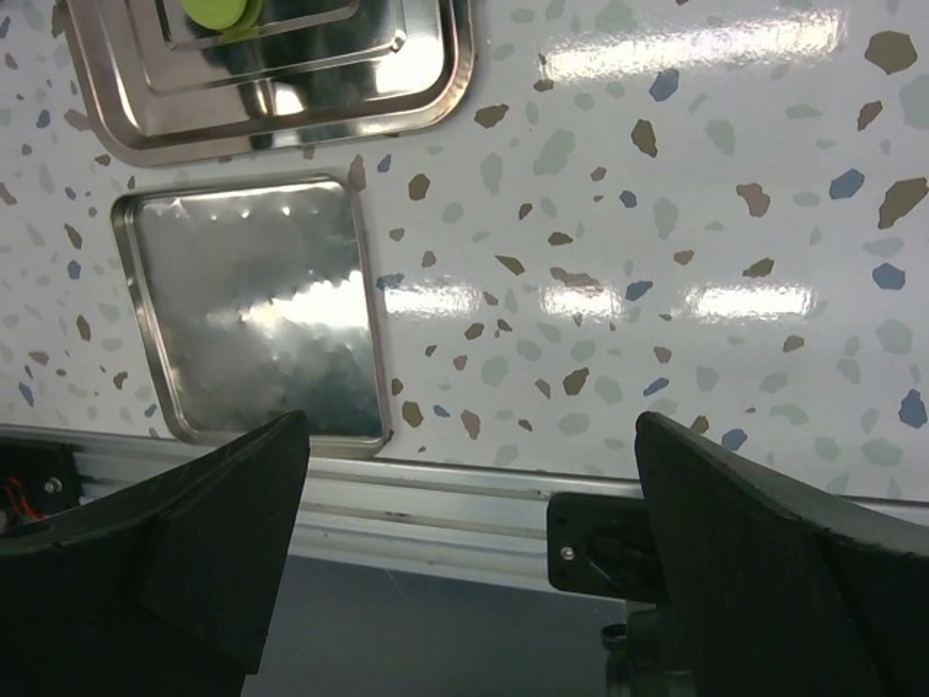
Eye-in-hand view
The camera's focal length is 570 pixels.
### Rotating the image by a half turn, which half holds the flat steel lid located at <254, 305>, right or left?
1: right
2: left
1

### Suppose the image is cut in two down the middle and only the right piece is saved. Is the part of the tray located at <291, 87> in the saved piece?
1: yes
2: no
2

